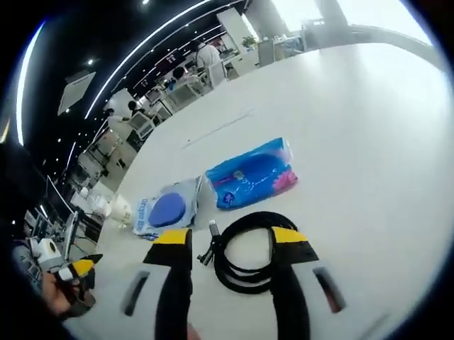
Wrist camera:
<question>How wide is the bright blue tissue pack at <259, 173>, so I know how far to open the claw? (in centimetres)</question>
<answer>7.3 cm</answer>
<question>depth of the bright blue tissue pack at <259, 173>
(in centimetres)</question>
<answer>22.0 cm</answer>
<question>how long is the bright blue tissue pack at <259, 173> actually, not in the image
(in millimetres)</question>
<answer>123 mm</answer>
